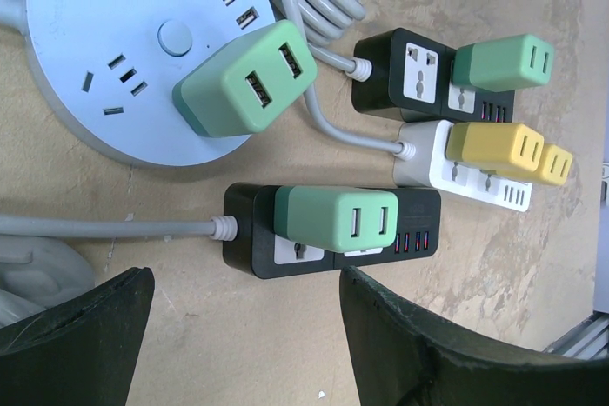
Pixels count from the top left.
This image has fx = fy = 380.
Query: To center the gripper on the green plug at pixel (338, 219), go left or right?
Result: right
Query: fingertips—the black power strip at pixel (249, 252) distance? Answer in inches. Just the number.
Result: 1.6
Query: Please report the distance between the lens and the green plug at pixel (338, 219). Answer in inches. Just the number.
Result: 6.0
